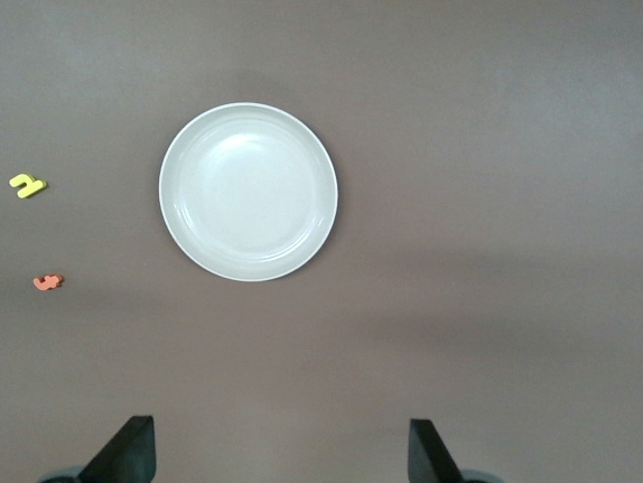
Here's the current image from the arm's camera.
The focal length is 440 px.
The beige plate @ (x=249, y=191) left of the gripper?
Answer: yes
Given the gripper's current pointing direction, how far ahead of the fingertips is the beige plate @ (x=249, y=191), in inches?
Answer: 13.9 in
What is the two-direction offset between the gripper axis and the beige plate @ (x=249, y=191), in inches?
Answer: left by 2.4 in, then up by 4.4 in
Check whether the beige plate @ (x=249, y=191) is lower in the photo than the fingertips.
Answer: no
